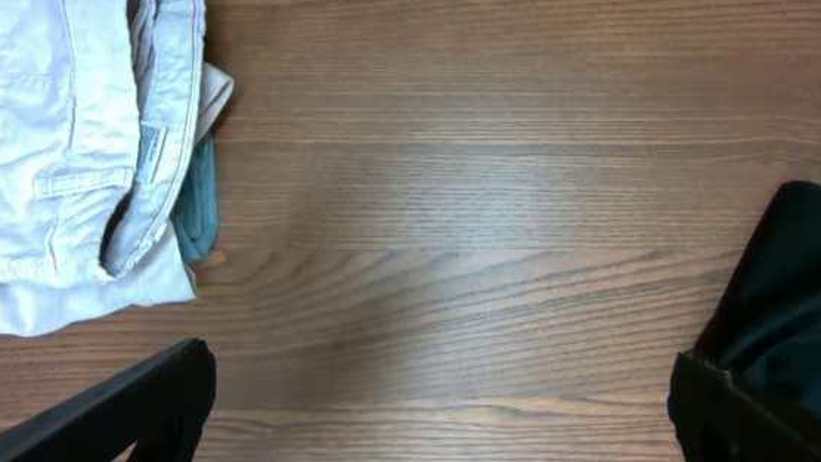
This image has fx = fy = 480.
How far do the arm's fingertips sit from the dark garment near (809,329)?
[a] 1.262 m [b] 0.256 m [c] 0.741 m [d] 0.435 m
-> d
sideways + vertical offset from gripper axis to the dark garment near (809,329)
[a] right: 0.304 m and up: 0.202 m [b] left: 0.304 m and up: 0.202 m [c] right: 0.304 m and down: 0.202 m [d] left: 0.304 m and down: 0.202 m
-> c
